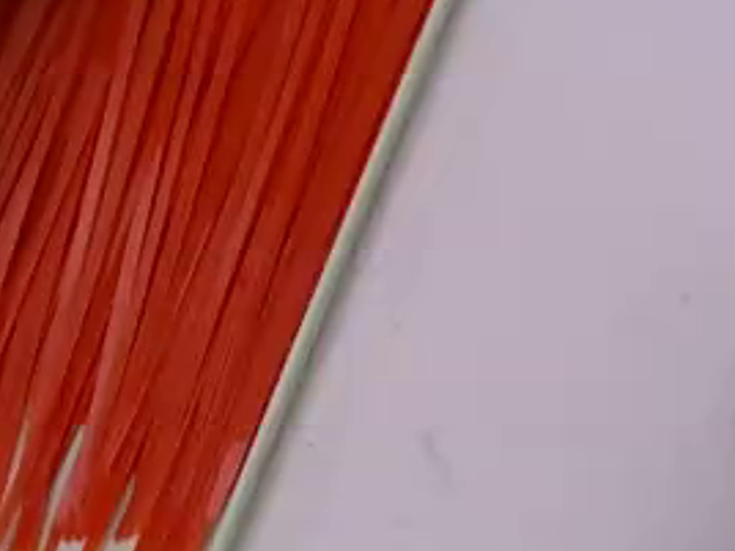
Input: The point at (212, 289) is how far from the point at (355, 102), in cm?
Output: 7.9 cm.
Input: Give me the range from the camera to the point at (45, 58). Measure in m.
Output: 0.418 m.
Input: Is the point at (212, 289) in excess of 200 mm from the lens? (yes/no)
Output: Yes.
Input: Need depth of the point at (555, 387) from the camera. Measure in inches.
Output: 12.7 in.
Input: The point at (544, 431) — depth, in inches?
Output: 12.6 in.
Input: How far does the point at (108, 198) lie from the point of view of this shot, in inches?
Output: 15.4 in.
